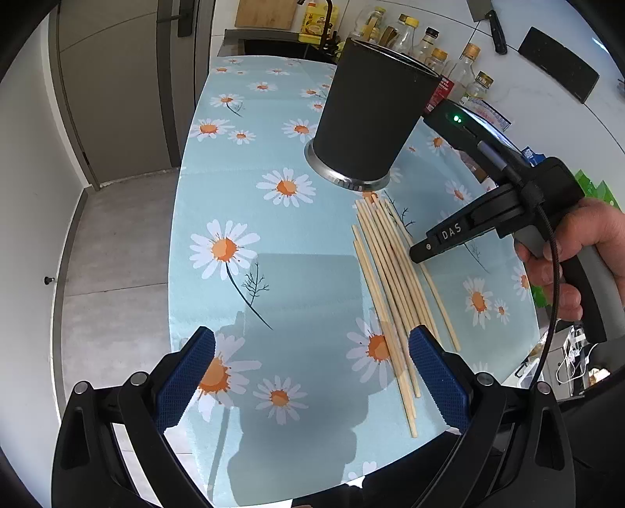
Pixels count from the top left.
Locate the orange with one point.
Not visible.
I'd like to know the distance between pixel 394,418 and the black utensil holder at 375,113.
27.7 centimetres.
Is a daisy-print tablecloth in the frame?
Yes.
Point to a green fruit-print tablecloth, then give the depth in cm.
Green fruit-print tablecloth not found.
